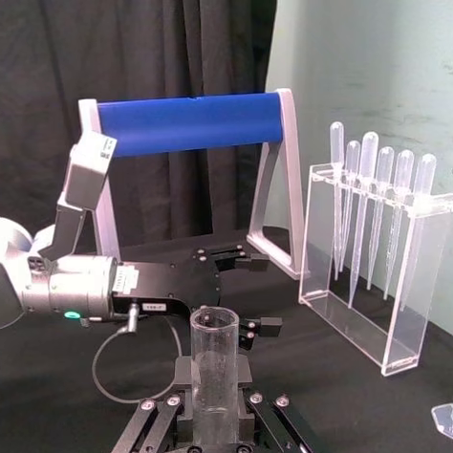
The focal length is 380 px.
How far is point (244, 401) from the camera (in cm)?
14.6
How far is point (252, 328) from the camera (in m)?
0.313
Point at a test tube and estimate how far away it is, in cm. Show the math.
Pixel: (207, 367)
Opposite edges: (191, 376), (237, 376)
Apparent size = 237 - 191 = 46 px
Real size: about 1.7 cm
Distance from the camera = focal length * real size / apparent size = 380 * 1.7 / 46 = 14.0 cm
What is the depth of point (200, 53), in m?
0.878
